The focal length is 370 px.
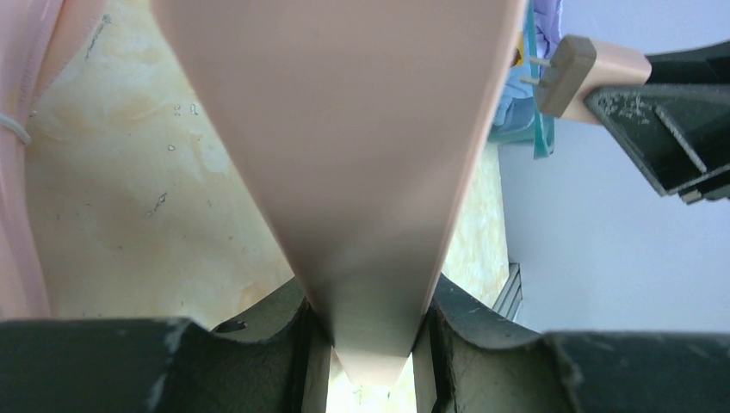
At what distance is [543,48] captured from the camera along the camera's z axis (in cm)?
53.2

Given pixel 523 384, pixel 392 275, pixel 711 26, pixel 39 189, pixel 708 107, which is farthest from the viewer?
pixel 711 26

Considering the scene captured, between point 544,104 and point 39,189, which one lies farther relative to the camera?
point 544,104

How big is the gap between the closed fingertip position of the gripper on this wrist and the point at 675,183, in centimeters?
19.6

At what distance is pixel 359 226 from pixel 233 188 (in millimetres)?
116

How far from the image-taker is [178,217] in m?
0.139

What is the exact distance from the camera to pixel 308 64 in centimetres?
4.0

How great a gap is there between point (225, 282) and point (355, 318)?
0.267 feet

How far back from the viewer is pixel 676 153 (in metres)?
0.216

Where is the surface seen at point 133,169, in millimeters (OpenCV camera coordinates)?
(-81, -13, 126)

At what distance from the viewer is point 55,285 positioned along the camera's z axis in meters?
0.106

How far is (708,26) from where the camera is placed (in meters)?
0.547

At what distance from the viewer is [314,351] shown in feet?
0.288

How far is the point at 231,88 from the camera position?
43 millimetres

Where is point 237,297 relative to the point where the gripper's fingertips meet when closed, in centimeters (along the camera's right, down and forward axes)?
(-5.8, 2.0, 1.0)

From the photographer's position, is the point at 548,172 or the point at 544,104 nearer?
the point at 544,104

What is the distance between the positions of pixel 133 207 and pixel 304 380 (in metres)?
0.091

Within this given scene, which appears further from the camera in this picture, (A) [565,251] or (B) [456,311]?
(A) [565,251]

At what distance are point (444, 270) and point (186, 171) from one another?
286 millimetres

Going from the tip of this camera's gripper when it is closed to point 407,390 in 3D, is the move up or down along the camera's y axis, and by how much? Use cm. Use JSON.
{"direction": "down", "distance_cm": 12.5}

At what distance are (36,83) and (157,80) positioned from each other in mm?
36

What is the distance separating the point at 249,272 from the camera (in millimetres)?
166

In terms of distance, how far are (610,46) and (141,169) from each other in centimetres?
23.6

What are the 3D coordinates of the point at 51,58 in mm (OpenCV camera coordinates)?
(-94, -44, 108)

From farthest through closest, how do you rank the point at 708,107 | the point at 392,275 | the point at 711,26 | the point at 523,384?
the point at 711,26
the point at 708,107
the point at 392,275
the point at 523,384

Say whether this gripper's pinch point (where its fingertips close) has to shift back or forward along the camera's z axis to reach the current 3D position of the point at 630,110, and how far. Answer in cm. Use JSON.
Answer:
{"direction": "forward", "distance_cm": 5.5}

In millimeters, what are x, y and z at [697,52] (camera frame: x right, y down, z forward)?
(189, -90, 213)
